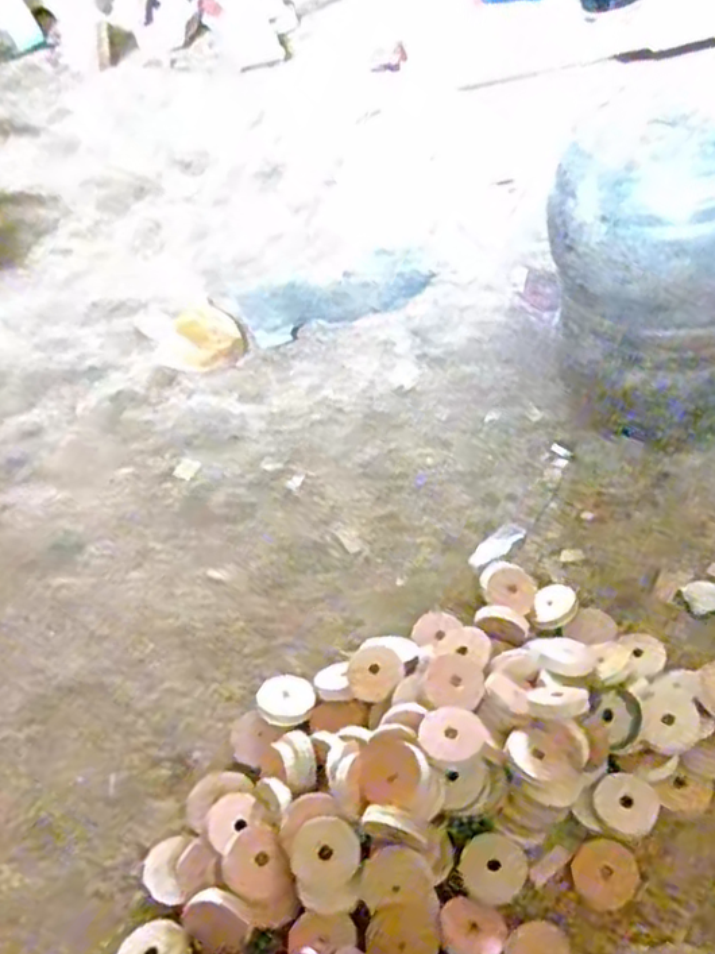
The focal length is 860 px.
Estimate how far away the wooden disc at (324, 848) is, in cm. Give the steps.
Endpoints: (324, 815), (324, 889)
Real size ≈ 5.5 cm
Apparent size = 889 − 815 = 74 px
Depth = focal length × real size / apparent size = 860 × 5.5 / 74 = 63.9 cm
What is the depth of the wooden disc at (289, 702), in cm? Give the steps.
Endpoints: (254, 701), (316, 701)
Real size ≈ 5.4 cm
Apparent size = 316 − 254 = 62 px
Depth = focal length × real size / apparent size = 860 × 5.4 / 62 = 74.9 cm
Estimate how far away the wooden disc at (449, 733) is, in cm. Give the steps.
Endpoints: (417, 737), (490, 737)
Real size ≈ 5.7 cm
Apparent size = 490 − 417 = 73 px
Depth = focal length × real size / apparent size = 860 × 5.7 / 73 = 67.2 cm
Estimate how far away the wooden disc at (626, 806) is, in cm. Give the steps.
Endpoints: (591, 806), (661, 807)
Real size ≈ 5.5 cm
Apparent size = √((661 − 591)² + (807 − 806)²) = 70 px
Depth = focal length × real size / apparent size = 860 × 5.5 / 70 = 67.6 cm
